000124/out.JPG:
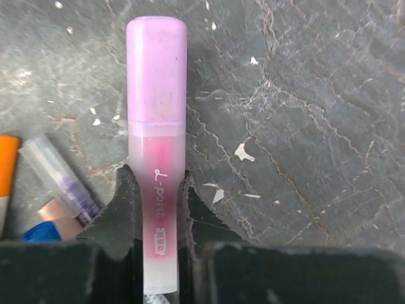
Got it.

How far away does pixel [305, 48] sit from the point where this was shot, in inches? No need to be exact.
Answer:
7 inches
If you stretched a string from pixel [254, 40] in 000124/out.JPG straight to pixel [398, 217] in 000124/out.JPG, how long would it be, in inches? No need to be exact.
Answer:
5 inches
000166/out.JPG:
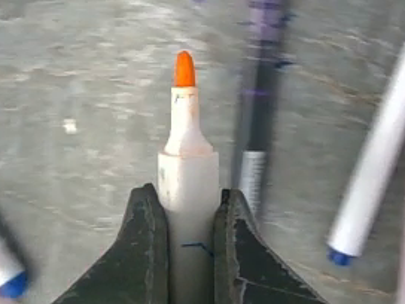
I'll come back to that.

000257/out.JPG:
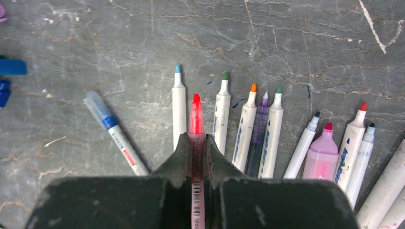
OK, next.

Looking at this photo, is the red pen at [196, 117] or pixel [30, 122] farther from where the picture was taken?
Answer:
Pixel [30, 122]
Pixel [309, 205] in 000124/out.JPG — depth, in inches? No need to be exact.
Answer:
7 inches
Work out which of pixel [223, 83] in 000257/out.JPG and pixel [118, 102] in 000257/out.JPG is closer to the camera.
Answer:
Pixel [223, 83] in 000257/out.JPG
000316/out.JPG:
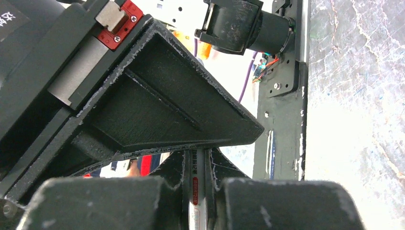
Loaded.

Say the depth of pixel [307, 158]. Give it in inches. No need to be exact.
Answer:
11 inches
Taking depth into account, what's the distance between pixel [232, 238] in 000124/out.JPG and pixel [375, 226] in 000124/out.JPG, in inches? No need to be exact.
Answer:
5 inches
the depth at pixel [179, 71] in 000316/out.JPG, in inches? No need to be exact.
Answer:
4 inches
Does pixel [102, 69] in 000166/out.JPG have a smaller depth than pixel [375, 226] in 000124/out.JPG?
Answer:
No
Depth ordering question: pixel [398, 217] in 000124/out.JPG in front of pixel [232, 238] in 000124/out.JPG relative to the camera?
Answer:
No
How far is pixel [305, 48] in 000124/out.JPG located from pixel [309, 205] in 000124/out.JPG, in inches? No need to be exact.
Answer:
3 inches
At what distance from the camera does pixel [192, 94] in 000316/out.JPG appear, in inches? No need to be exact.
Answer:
4 inches
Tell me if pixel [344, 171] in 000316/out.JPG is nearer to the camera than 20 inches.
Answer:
Yes
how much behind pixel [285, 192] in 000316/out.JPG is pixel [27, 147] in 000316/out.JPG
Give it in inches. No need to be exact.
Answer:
2 inches
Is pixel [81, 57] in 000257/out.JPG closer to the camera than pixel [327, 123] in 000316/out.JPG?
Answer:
Yes
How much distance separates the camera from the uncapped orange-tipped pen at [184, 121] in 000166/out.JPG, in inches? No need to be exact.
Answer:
5 inches
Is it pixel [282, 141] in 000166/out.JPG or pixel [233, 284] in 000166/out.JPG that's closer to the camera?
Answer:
Pixel [233, 284] in 000166/out.JPG
